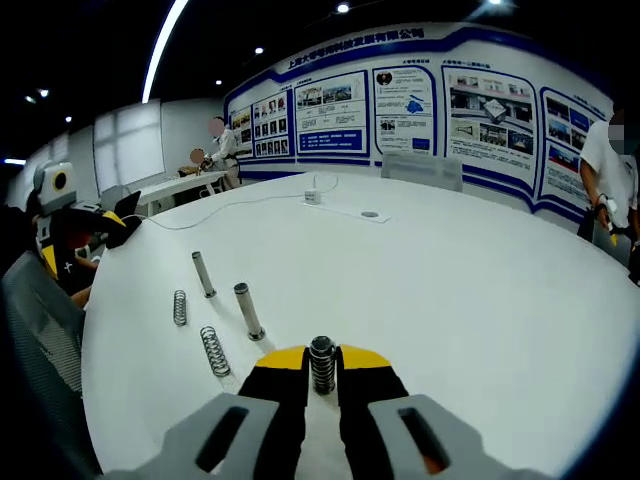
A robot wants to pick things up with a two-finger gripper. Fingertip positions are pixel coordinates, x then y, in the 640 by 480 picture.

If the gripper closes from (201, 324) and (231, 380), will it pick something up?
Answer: Yes

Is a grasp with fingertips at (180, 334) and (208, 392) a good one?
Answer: No

